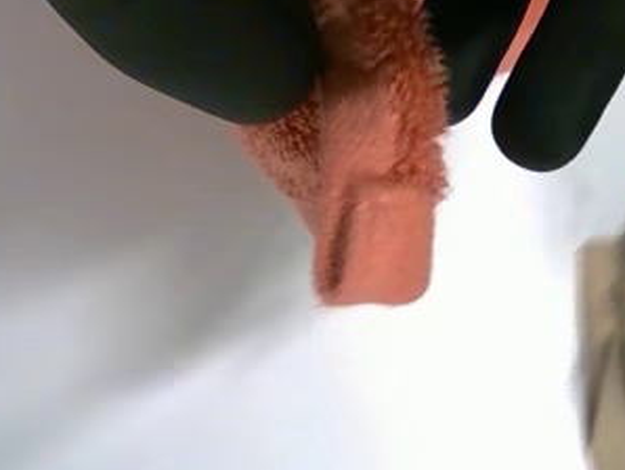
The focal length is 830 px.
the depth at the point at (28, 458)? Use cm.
19.7
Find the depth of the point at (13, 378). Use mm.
195
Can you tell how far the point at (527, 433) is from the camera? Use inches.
11.4
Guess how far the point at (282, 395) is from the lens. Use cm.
23.3
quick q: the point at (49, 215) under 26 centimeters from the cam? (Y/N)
Y
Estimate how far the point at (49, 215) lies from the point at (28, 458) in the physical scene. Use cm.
5.4
